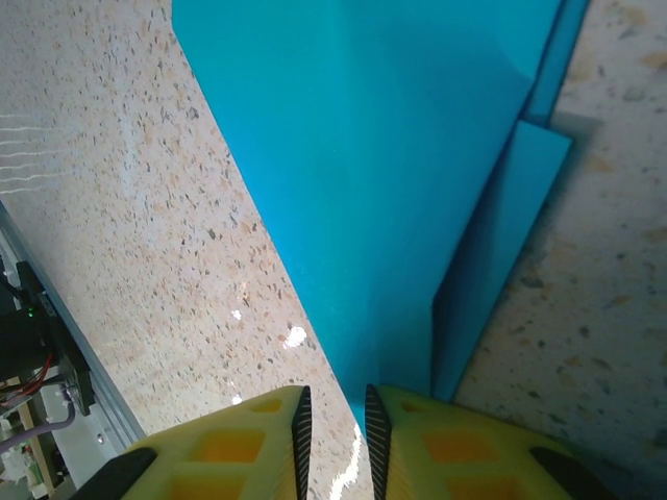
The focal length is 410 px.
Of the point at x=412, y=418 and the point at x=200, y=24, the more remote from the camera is the point at x=200, y=24.
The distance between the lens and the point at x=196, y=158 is 12.5 centimeters.
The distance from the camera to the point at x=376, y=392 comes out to 8.4 centimeters.
